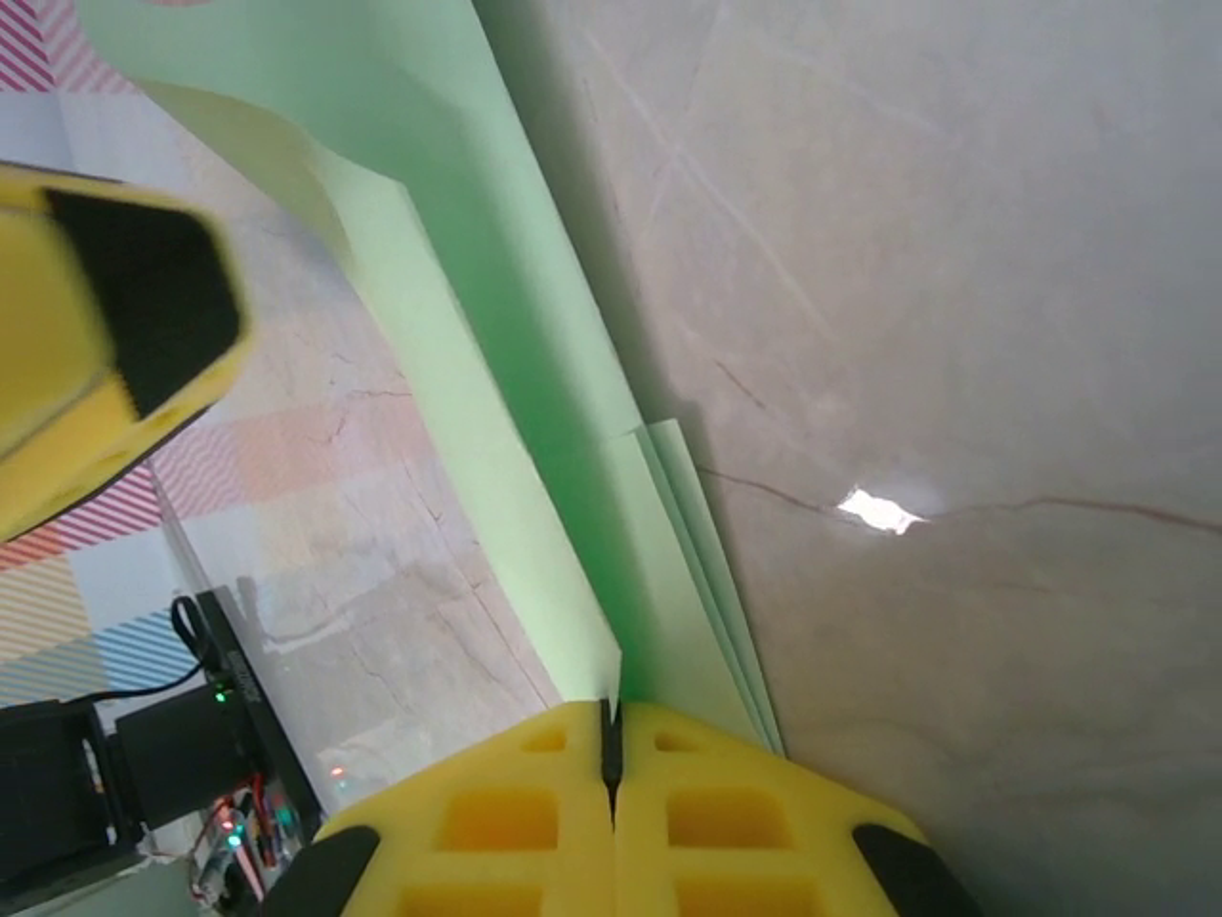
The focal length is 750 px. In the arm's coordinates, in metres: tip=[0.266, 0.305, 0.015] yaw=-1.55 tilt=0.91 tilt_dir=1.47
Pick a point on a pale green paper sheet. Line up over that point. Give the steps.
Pale green paper sheet: at (367, 113)
Spot straight below the gripper: (648, 724)
Offset right in the image ~ -0.042 m
Offset up in the image ~ 0.074 m
Image right, in the arm's axes = (cos(yaw), sin(yaw)) = (cos(-1.55), sin(-1.55)) = (0.021, -1.000)
Image up, in the arm's axes = (-sin(yaw), cos(yaw)) = (1.000, 0.021)
Move = offset right * image right + offset up * image up = -0.042 * (0.021, -1.000) + 0.074 * (1.000, 0.021) = (0.073, 0.044) m
New position = tip + move = (0.266, 0.305) + (0.073, 0.044) = (0.339, 0.349) m
Distance to move = sqrt(0.073**2 + 0.044**2) = 0.085 m
Already lined up (within 0.02 m)? 0.085 >= 0.02, so no
